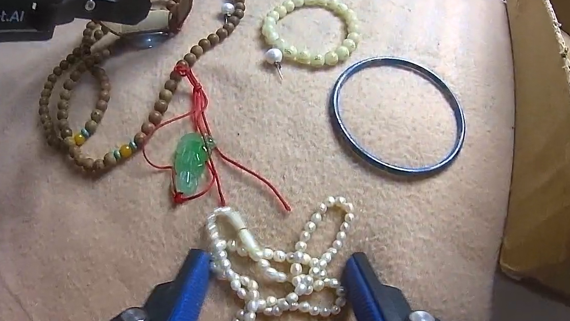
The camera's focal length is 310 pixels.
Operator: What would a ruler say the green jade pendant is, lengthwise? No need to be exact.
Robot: about 28 millimeters
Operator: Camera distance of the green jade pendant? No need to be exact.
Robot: about 139 millimeters
